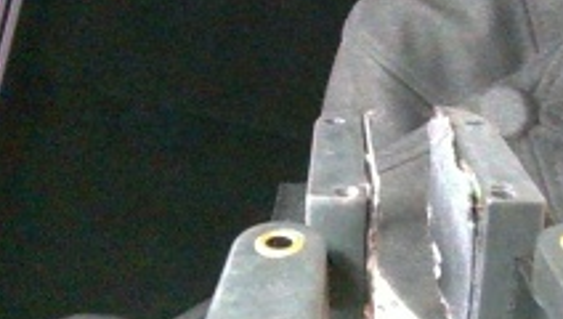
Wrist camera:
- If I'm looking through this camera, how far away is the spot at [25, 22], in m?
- ~1.102 meters.
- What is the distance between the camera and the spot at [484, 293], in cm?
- ~7.8 centimeters.
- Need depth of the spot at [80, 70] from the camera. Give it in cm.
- ~116.3 centimeters.
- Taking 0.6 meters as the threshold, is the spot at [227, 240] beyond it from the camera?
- Yep.
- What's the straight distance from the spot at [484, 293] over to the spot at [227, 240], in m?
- ~1.328 meters.
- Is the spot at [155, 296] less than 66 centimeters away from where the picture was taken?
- Nope.
